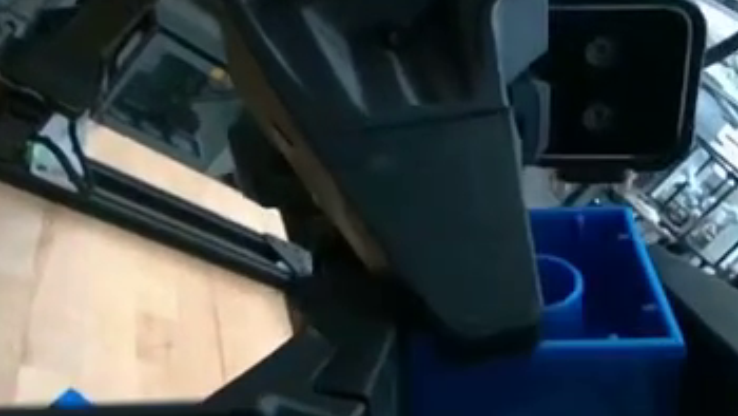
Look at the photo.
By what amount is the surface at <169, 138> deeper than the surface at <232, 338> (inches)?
66.7
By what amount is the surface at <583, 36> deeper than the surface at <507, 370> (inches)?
3.3
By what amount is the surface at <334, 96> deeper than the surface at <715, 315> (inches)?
1.1
